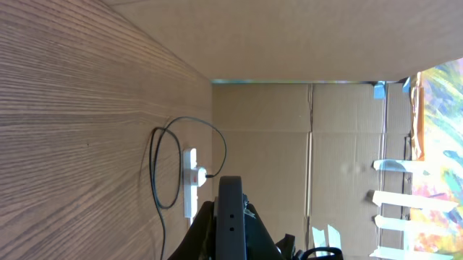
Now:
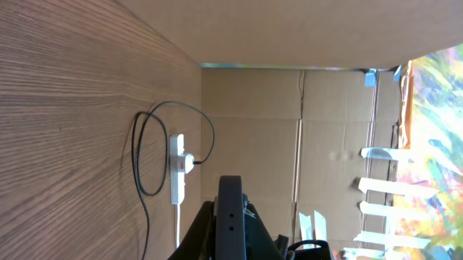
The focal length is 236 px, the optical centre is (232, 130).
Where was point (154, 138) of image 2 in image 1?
[169, 152]
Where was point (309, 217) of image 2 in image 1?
[322, 231]
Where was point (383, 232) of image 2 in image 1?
[401, 247]
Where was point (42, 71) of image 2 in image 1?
[74, 93]
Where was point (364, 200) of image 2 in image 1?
[379, 214]
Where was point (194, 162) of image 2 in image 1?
[207, 176]
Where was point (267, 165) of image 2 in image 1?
[278, 179]
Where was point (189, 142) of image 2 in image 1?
[202, 156]
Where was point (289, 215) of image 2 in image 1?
[302, 229]
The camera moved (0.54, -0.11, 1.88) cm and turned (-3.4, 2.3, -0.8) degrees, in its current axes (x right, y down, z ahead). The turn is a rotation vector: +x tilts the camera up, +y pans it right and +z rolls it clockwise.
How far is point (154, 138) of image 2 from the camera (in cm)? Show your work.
Match in image 1: (169, 152)
Lens distortion: small
Without the rotation = (169, 152) rotated by (3.4, -2.3, 0.8) degrees = (159, 137)
Shift in x = 159 - 154 = 5 px, too small to triangulate
Estimated depth ≈ 55.6 cm
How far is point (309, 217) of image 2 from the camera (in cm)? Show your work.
Match in image 1: (322, 231)
Lens distortion: small
Without the rotation = (322, 231) rotated by (3.4, -2.3, 0.8) degrees = (308, 215)
Shift in y = 215 - 217 = -2 px, too small to triangulate
Estimated depth ≈ 107.3 cm
